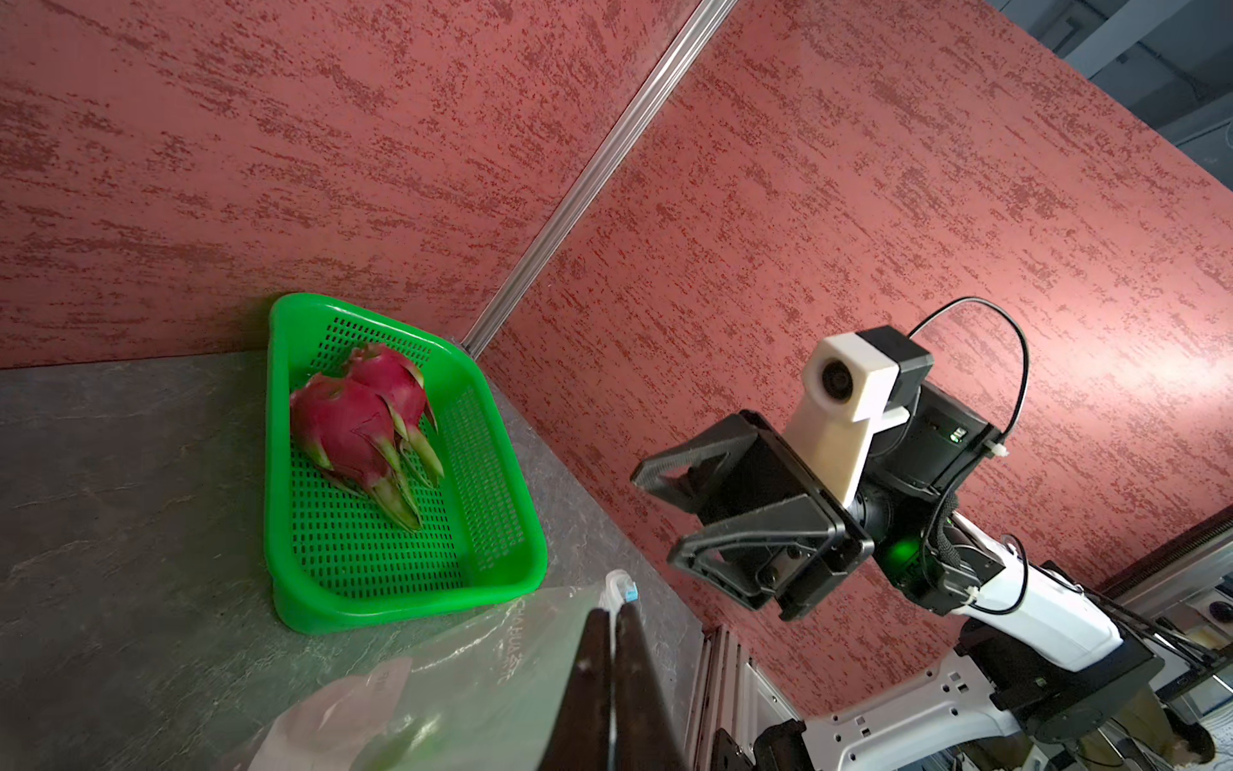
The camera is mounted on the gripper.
Measured along its longest side, the dragon fruit at pixel x=344, y=432 is about 17 centimetres.
To grasp the dragon fruit at pixel x=344, y=432, the gripper must open about 9 centimetres.
In camera coordinates, the green perforated basket has a depth of 43 centimetres.
The green perforated basket at pixel x=357, y=571 lies at a distance from the dragon fruit at pixel x=344, y=432 of about 13 centimetres.
